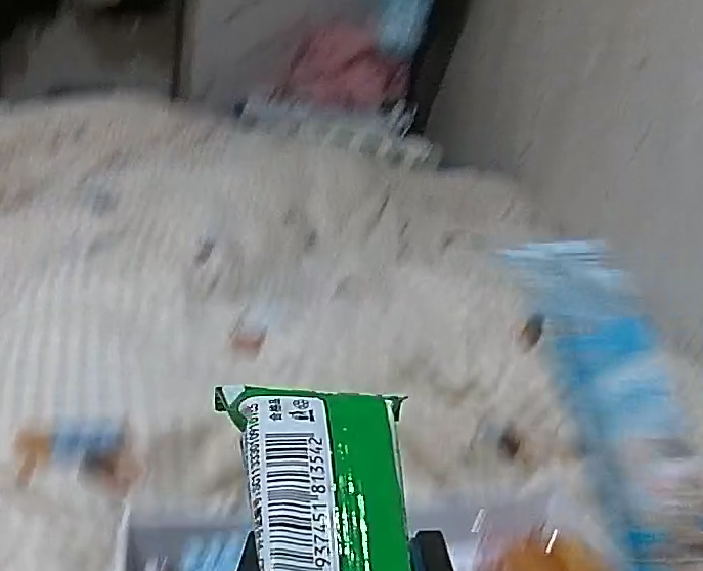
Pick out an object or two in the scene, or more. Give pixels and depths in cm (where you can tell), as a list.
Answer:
- green candy packet (348, 516): 10.2 cm
- blurred blue packet (614, 434)

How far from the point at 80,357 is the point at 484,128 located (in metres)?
1.255

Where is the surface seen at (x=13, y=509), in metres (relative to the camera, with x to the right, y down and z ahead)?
(-0.184, 0.114, 0.289)

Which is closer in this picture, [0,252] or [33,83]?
[0,252]

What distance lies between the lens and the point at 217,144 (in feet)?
3.341

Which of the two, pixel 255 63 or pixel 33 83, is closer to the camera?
pixel 255 63

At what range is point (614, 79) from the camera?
1008 millimetres

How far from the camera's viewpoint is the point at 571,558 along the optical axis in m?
0.281

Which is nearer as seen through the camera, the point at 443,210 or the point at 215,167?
the point at 215,167

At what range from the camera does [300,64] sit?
1574mm

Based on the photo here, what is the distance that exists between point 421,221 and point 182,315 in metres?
0.579

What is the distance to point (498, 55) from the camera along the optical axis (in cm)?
140.7

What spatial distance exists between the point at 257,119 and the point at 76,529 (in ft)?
4.169

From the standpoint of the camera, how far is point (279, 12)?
1.961 metres

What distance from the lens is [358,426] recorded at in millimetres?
117

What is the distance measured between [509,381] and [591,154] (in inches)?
29.72

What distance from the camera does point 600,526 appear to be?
354 millimetres

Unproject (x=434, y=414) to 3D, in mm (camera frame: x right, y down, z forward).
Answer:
(57, 88, 425)
